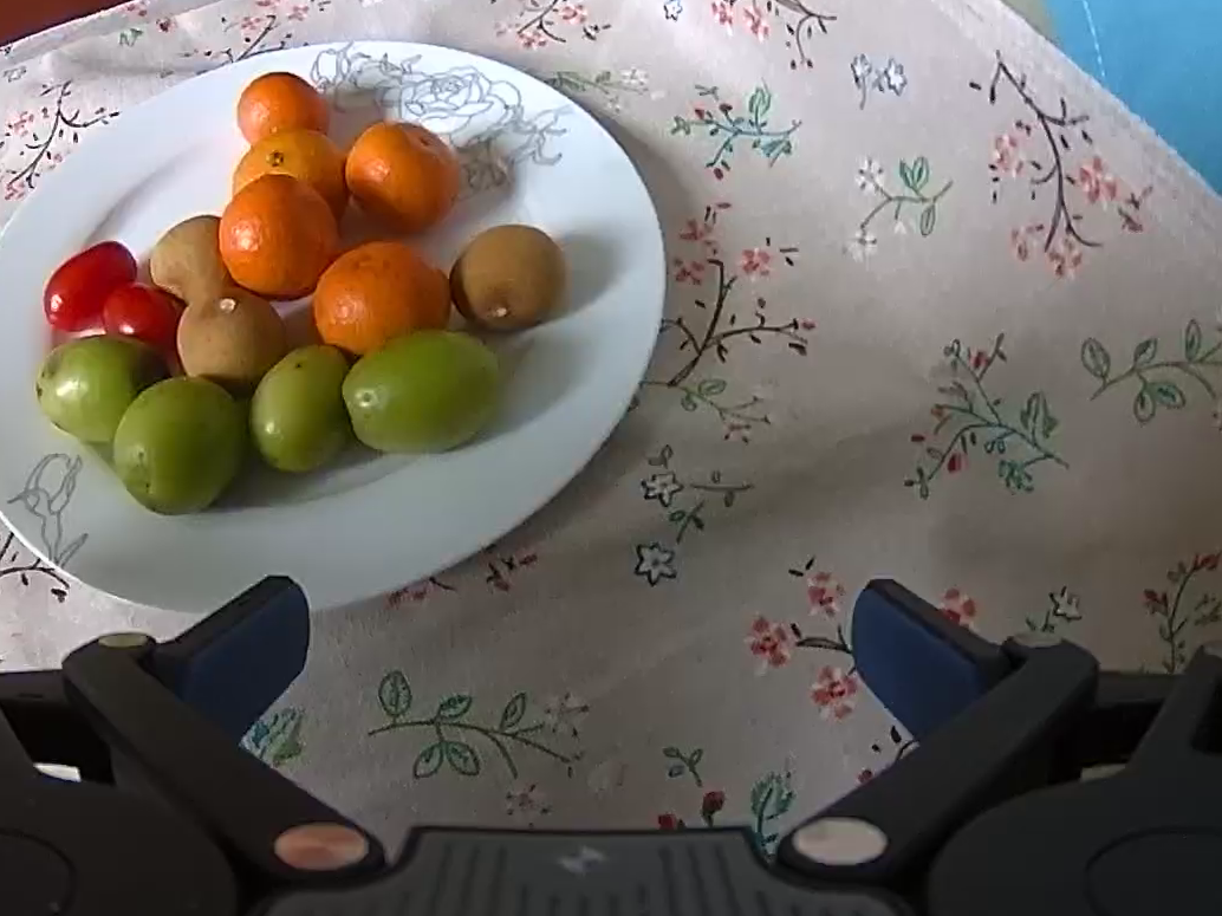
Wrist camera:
Question: For the slowest grab of the white plate at 364,527, should the gripper parked at the right or left edge of the picture be used?
Answer: Right.

Question: With col = 1 - int(2 * x / width), which index would the green fruit at 423,389 get, column 0 or column 1?
Answer: Column 1.

Question: Suppose a robot must pull the white plate at 364,527, not push it, so it lines up with the image centre. Which side of the white plate at 364,527 should the gripper hold, right or left?
Answer: Right.

